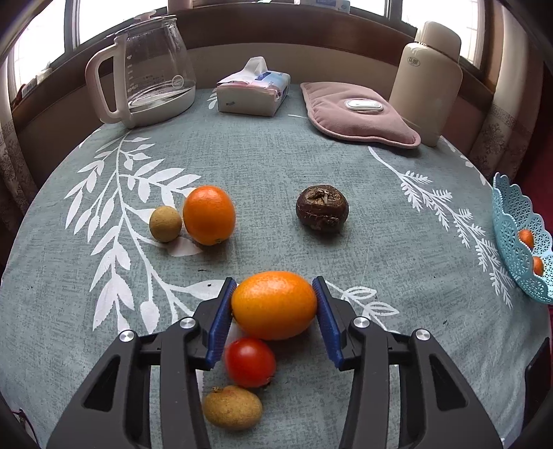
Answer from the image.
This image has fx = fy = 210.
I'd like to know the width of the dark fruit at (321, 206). 3.8 cm
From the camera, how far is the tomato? 8.2 cm
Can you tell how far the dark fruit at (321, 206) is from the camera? 14.5 cm
